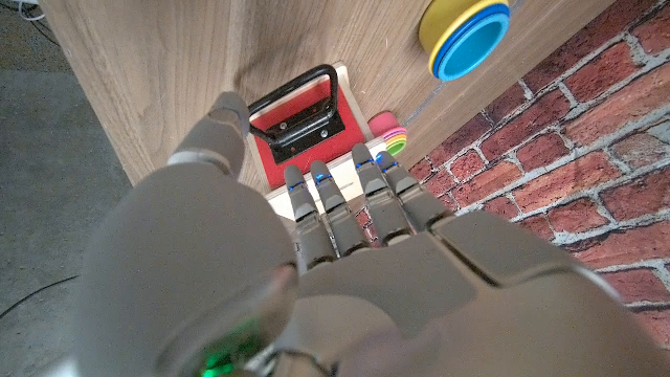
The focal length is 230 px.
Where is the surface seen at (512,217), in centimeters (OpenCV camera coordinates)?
(46.8, 5.3, 59.8)

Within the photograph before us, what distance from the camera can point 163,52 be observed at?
18.8 centimetres

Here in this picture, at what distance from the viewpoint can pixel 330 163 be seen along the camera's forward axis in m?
0.24

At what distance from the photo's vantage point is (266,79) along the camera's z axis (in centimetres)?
24.9

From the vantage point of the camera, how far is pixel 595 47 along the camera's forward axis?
17.06 inches

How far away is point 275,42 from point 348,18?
74mm

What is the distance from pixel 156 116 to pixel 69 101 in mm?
1086

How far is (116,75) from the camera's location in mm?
187

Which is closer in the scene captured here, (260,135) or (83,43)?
(83,43)

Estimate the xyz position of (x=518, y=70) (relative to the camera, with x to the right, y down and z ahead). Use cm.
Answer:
(39.5, -23.9, 48.7)

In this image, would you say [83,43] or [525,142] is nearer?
[83,43]

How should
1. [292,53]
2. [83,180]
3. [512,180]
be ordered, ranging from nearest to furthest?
[292,53] → [512,180] → [83,180]

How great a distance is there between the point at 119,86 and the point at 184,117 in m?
0.06

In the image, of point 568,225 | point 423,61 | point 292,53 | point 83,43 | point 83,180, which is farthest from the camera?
point 83,180

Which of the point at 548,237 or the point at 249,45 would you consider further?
the point at 548,237

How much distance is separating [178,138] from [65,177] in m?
0.90

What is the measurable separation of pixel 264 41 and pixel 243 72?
3.7cm

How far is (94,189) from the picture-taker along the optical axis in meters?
0.82

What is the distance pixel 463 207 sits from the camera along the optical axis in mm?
701

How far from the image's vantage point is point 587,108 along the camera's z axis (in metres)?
0.45

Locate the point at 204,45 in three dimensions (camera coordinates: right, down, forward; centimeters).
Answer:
(-10.6, -11.5, 19.5)

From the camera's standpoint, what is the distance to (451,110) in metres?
0.52

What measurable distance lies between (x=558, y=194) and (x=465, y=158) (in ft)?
0.70
